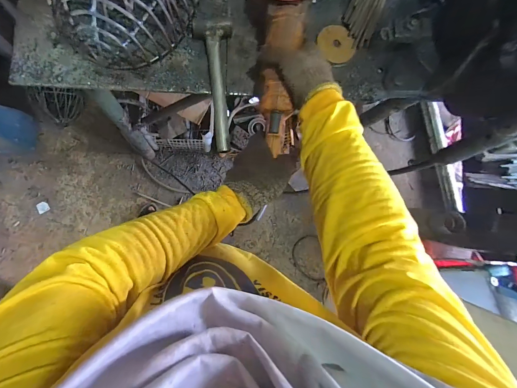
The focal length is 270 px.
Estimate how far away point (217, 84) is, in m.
0.457
